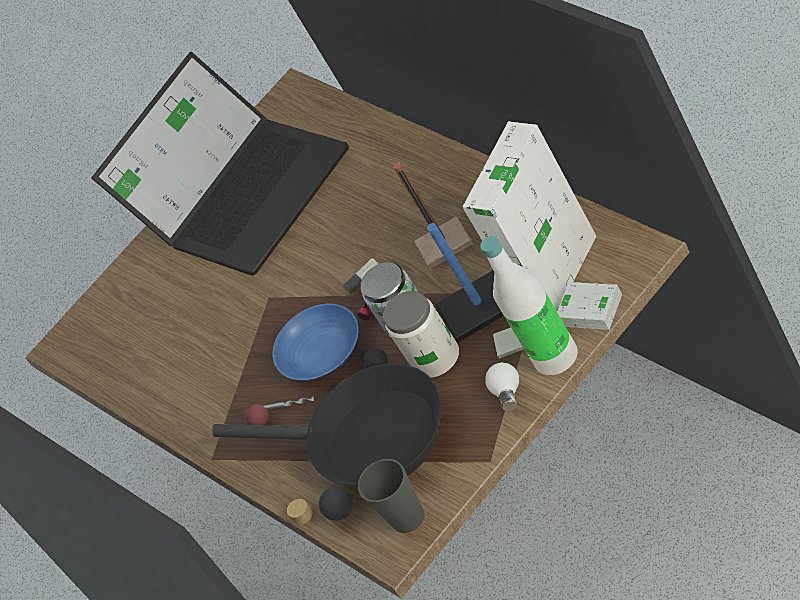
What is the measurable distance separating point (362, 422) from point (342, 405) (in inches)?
1.88

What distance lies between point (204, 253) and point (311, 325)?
323 mm

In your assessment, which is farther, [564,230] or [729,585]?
[729,585]

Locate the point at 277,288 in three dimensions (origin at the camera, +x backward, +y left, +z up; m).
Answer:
(-4.401, 0.216, 0.020)

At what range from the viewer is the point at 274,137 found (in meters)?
4.627

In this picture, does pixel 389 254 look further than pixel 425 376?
Yes

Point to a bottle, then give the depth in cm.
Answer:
(529,312), 391.4 cm

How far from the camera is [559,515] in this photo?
4.758m

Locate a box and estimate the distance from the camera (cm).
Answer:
(531, 209), 399.4 cm

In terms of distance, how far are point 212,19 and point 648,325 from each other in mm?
1781

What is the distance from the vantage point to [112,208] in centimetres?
580.2

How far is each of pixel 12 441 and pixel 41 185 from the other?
7.101 feet

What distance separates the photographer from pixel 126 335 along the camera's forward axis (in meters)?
4.479

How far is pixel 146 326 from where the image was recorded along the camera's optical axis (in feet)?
14.674

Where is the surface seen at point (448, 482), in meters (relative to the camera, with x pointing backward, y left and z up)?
(-3.983, -0.078, -0.292)

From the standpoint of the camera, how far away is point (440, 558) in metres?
4.807

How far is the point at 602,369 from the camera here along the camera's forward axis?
16.188 feet

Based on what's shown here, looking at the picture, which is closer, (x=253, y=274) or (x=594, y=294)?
(x=594, y=294)

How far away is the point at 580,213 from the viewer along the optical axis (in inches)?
162.34
